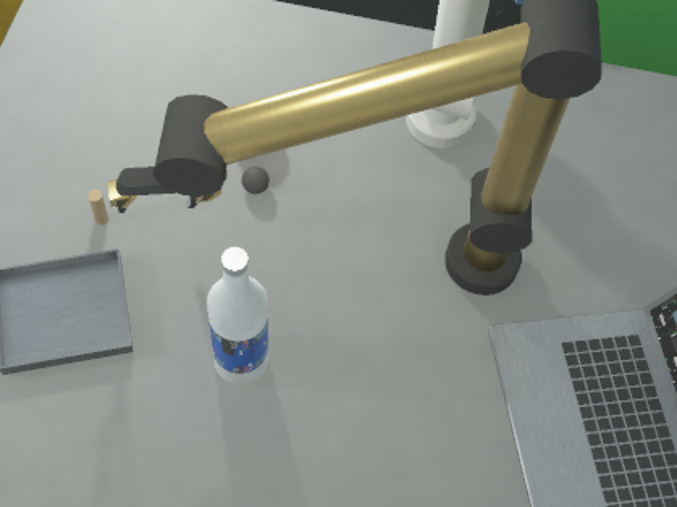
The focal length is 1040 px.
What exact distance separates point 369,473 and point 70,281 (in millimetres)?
508

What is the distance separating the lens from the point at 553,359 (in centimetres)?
148.0

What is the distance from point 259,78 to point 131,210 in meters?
0.319

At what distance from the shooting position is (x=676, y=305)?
147.0 cm

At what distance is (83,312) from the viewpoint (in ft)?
4.854

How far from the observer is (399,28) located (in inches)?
69.46

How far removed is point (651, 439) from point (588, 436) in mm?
84

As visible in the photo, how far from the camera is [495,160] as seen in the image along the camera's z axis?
51.30 inches

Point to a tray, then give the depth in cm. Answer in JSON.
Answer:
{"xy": [60, 312], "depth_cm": 147.7}

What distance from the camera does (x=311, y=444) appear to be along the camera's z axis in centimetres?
141.2

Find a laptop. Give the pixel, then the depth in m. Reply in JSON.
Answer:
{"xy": [656, 420], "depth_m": 1.445}

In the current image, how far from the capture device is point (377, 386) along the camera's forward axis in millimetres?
1457

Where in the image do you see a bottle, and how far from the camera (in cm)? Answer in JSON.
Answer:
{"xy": [238, 322], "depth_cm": 127.5}

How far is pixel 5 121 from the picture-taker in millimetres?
1630

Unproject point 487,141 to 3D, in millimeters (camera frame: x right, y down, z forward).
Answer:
(236, -179, 1663)

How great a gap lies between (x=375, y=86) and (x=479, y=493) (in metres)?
0.583

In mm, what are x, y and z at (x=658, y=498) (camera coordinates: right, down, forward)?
(414, 317, 1396)
